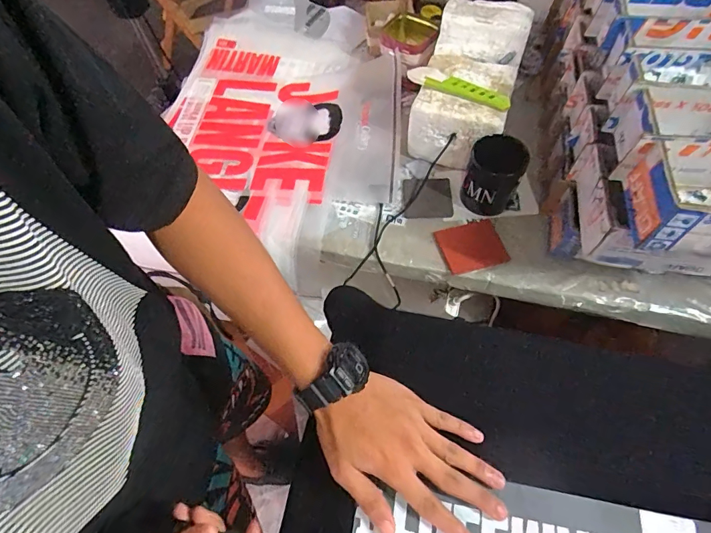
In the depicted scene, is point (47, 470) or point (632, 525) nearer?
point (47, 470)

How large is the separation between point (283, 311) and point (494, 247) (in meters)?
0.379

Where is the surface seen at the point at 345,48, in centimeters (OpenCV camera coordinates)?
(-2.1, -46.4, 87.2)

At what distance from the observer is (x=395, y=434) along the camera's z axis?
0.356 meters

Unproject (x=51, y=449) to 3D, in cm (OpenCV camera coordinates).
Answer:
(-18.9, 11.3, 26.3)

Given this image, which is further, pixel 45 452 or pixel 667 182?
pixel 667 182

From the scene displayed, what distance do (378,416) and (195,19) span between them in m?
1.860

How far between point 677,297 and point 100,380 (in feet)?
2.233

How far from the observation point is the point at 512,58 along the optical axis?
25.99 inches

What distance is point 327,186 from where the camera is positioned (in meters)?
0.677

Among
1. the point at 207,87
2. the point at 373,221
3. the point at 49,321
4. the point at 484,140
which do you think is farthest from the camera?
the point at 207,87

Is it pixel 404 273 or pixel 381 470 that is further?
pixel 404 273

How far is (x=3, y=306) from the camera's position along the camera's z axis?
22.0 cm

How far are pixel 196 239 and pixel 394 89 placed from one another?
0.529 meters

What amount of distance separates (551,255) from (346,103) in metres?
0.438

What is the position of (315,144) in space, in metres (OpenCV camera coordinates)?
(-0.070, -0.213, 0.723)

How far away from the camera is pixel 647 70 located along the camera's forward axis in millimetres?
489

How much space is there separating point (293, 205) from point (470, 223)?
0.906ft

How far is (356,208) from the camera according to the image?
0.666 metres

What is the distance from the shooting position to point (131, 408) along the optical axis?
321mm

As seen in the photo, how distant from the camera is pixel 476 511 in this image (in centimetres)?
35.9

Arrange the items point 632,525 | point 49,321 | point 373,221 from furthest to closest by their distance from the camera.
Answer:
point 373,221 > point 632,525 > point 49,321

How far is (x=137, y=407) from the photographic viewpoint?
331 mm
